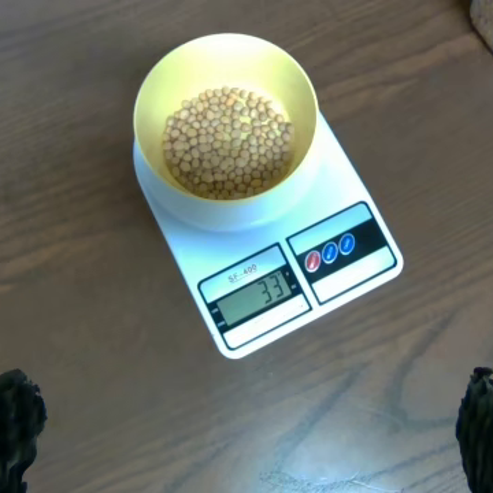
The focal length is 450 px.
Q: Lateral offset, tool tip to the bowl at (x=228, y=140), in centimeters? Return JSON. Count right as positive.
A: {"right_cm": -1.8}
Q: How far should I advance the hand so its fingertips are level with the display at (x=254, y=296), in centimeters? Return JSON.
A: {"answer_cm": 20.3}
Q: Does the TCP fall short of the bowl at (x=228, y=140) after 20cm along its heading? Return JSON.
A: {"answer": true}
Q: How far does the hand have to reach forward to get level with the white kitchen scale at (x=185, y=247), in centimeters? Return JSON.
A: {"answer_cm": 22.1}
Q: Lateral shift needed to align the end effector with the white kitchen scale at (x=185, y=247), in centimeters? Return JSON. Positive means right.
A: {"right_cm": -5.0}
